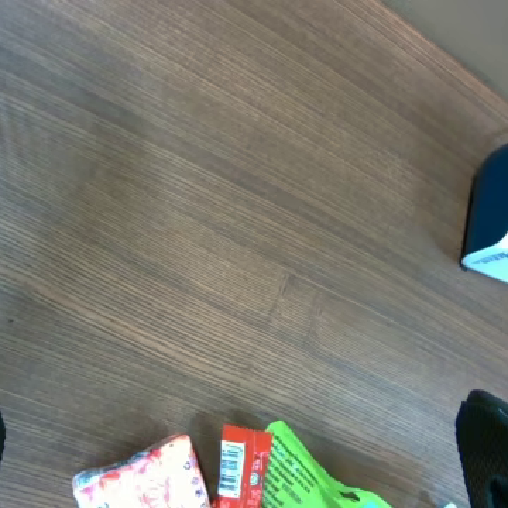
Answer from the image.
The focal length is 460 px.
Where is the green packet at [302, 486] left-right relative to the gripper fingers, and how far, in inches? 1.9 in to the right
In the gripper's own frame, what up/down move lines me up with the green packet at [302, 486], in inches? 8.2 in down
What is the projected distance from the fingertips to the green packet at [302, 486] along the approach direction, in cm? 14.2 cm
